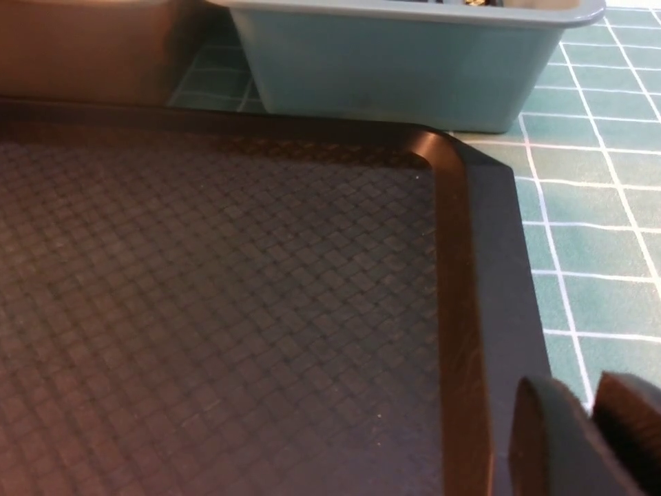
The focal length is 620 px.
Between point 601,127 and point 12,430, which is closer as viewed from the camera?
point 12,430

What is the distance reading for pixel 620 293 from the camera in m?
0.316

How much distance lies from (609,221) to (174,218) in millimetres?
248

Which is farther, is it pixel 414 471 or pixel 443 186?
pixel 443 186

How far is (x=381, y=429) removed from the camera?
25.2 cm

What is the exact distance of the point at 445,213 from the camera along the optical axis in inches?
13.59

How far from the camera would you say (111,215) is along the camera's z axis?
35.3 cm

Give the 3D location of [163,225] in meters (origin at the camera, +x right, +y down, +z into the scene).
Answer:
(-0.091, -0.012, 0.346)

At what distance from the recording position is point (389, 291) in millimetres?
309

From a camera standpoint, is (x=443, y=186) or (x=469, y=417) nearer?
(x=469, y=417)

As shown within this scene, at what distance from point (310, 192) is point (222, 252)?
0.069 m

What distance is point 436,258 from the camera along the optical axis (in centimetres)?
32.6

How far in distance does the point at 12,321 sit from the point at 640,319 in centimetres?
29.9

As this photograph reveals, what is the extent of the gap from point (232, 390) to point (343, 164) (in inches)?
6.88

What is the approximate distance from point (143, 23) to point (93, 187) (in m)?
0.100

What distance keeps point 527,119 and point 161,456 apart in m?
0.330

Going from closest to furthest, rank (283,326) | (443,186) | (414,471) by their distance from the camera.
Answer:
(414,471)
(283,326)
(443,186)

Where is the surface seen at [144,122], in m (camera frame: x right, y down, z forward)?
(-0.121, -0.082, 0.416)

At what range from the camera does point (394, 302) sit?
304mm

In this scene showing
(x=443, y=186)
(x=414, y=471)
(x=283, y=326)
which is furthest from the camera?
(x=443, y=186)

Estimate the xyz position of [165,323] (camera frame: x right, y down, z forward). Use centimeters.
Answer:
(-7.7, 3.5, 29.4)

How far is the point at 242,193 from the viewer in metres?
0.368

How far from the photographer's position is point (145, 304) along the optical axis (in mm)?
302
